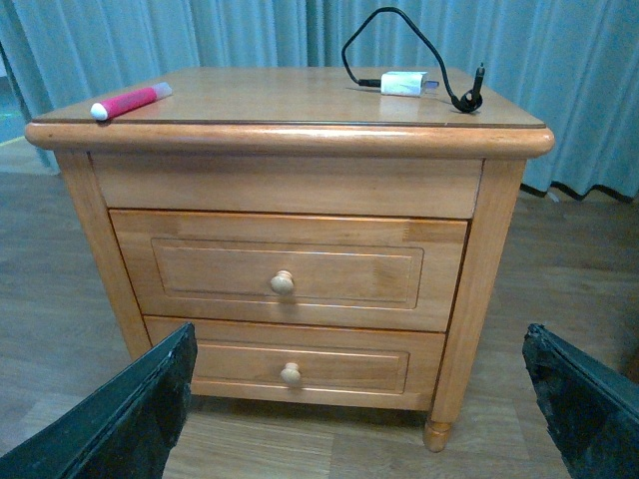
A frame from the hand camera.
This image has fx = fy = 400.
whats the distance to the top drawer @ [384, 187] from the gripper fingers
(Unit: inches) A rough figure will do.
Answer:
12 inches.
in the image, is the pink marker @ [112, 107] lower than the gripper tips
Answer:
No.
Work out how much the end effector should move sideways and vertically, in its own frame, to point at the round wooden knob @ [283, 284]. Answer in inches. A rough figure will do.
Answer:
Left by 2 inches / down by 7 inches.
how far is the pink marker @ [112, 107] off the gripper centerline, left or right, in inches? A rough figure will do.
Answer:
Left by 8 inches.
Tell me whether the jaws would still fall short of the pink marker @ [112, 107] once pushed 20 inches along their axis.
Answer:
No.
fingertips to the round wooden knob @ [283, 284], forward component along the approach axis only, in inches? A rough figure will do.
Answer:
11 inches.
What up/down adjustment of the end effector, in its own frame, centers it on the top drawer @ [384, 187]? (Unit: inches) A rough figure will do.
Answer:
Down by 3 inches.
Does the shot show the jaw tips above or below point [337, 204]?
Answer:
Below.
